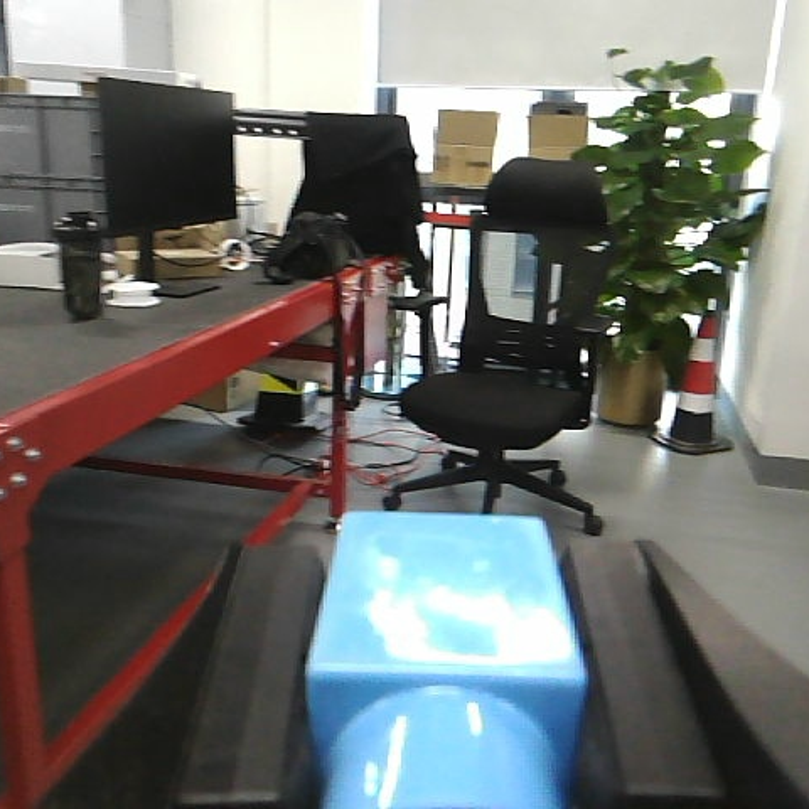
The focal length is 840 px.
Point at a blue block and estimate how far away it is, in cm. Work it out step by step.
Location: (447, 681)
Edges: (309, 660), (582, 660)
Size in the image = 582 − 309 = 273 px
Real size ≈ 2.8 cm
Depth = focal length × real size ÷ size in the image = 840 × 2.8 ÷ 273 = 8.6 cm
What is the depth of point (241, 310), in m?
1.785
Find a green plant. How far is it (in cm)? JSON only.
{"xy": [676, 159], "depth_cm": 306.5}
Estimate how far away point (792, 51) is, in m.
2.867
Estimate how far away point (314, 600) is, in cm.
9.5
